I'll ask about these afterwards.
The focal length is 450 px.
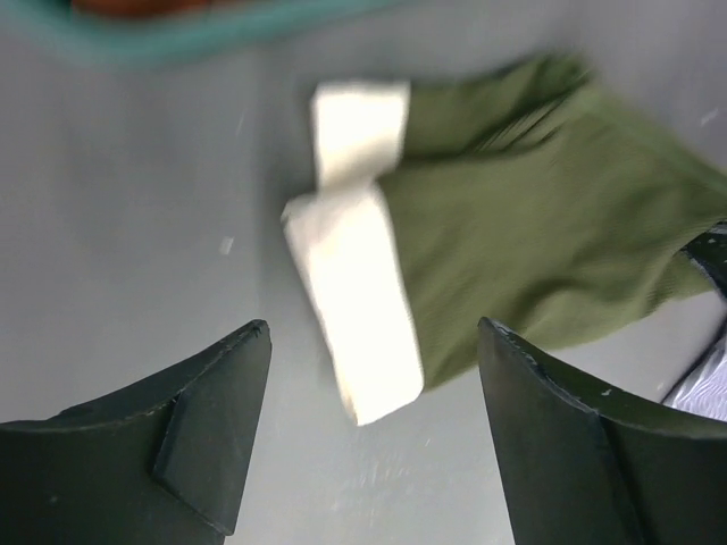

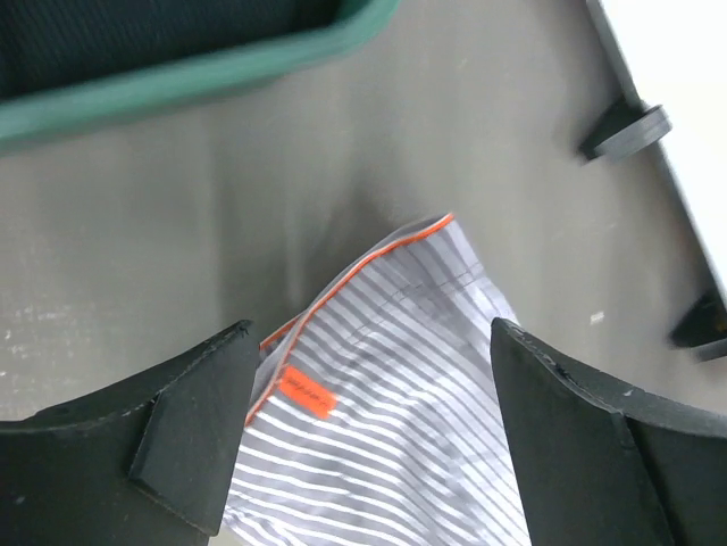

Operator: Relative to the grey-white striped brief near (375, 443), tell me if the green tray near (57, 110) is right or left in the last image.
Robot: left
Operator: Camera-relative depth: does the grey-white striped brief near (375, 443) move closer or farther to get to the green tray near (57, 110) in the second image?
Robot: closer
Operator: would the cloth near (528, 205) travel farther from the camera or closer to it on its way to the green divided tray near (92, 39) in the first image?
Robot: closer
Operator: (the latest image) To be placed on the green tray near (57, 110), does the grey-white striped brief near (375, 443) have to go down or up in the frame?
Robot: up
